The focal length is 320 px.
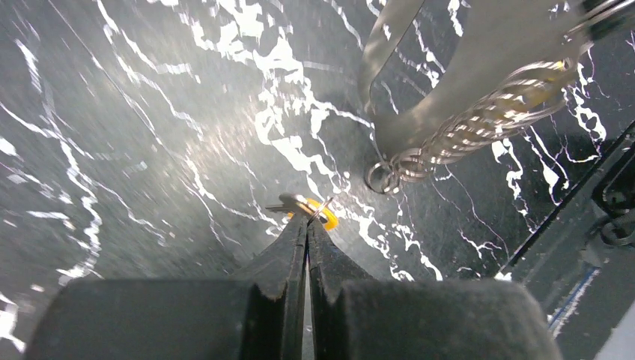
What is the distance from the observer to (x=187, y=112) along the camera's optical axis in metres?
0.209

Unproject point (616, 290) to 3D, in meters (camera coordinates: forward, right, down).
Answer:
(0.300, 0.286, 0.101)

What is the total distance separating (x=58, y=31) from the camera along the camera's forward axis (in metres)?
0.192

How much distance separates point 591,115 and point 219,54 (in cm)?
34.5

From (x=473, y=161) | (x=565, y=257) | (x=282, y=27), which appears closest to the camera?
(x=282, y=27)

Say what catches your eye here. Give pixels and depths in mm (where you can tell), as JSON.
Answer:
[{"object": "keyring", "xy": [449, 82]}, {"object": "small coiled metal ring", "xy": [397, 168]}, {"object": "tiny key", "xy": [320, 210], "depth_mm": 225}]

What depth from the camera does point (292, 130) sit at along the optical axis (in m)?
0.227

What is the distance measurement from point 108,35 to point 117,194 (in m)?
0.099

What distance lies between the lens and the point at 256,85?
0.223 m

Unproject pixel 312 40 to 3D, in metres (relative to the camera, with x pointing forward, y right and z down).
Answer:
(0.236, 0.001, -0.104)

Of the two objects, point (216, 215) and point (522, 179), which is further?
point (522, 179)

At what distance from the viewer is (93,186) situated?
0.629 ft

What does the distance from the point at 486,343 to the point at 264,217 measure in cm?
19.4

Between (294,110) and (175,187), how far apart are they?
9.5 centimetres

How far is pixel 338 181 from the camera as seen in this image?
0.768 ft

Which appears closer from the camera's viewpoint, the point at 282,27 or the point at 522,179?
the point at 282,27

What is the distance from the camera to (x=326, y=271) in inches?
3.25

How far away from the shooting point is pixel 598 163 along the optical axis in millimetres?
309
